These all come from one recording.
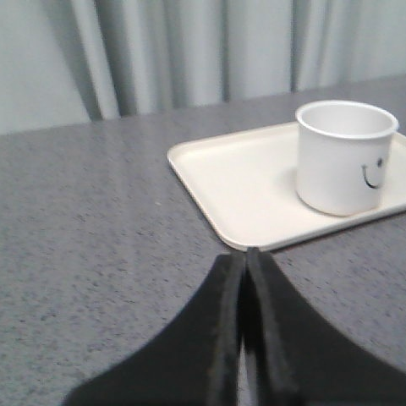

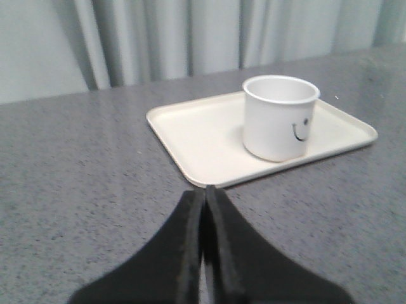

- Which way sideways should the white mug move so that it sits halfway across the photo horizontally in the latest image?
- Left.
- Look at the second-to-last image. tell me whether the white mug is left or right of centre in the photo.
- Right.
